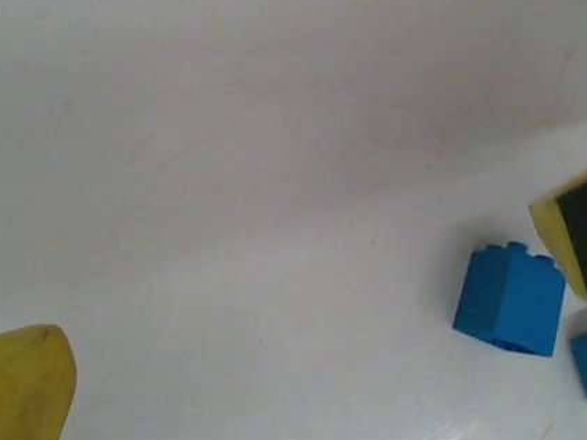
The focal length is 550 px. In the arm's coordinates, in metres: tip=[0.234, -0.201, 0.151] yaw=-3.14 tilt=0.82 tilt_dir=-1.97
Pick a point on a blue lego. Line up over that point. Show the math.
Blue lego: at (511, 296)
Going straight down, the gripper lands at: (211, 330)
Error right in the image ≈ 0.120 m
Error up in the image ≈ 0.012 m
Image right, in the arm's axes = (cos(yaw), sin(yaw)) = (cos(-3.14), sin(-3.14)) = (-1.000, -0.002)
Image up, in the arm's axes = (-sin(yaw), cos(yaw)) = (0.002, -1.000)
Move = error right * image right + error up * image up = 0.120 * (-1.000, -0.002) + 0.012 * (0.002, -1.000) = (-0.120, -0.012) m
New position = tip + move = (0.234, -0.201) + (-0.120, -0.012) = (0.114, -0.213) m
Length of the move = sqrt((-0.120)^2 + (-0.012)^2) = 0.121 m
Lined up before moving (within 0.02 m)? 0.121 >= 0.02, so no
